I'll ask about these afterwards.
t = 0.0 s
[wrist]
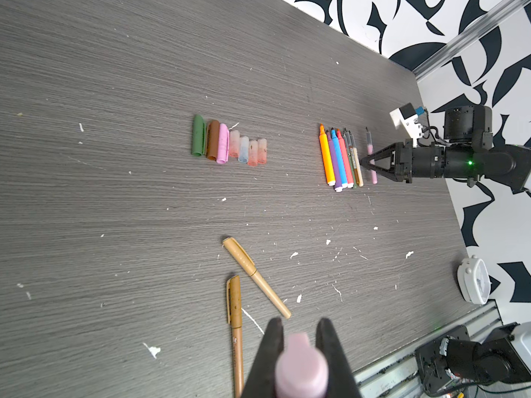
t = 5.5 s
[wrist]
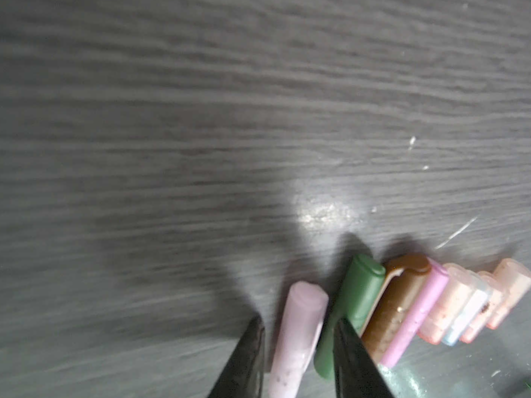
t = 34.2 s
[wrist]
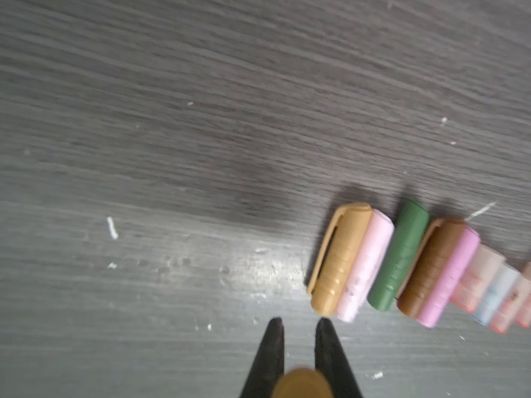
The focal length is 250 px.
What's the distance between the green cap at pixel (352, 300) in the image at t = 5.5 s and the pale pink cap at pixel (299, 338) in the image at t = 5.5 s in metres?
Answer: 0.023 m
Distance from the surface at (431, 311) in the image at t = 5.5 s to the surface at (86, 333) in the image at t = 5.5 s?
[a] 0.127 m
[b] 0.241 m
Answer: a
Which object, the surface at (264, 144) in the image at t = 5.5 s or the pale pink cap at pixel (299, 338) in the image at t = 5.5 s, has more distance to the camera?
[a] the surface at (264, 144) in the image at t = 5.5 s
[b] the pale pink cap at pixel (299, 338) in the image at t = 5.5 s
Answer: b
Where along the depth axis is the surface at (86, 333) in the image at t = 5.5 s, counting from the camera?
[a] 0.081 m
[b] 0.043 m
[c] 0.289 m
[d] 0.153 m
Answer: a
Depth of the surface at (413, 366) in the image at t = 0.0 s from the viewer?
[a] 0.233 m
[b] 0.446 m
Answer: b
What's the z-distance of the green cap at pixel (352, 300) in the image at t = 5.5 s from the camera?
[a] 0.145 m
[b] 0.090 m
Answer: b
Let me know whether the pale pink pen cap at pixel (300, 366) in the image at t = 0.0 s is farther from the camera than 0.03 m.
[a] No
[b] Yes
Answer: b
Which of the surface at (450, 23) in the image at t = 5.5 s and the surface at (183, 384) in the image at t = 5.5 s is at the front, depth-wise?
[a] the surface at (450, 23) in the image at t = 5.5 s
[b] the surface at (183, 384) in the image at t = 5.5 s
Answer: a
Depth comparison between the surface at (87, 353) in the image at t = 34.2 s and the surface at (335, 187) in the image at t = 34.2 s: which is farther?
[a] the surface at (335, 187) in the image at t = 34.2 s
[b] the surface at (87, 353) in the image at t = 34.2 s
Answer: b
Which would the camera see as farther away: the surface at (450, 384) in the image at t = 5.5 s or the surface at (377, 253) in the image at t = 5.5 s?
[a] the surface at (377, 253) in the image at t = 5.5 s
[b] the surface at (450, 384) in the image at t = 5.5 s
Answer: b
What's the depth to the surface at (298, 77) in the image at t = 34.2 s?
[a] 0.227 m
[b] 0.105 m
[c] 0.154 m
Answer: b
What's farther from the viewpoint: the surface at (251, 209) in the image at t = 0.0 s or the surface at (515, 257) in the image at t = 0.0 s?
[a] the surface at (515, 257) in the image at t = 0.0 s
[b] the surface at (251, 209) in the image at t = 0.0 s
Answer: a
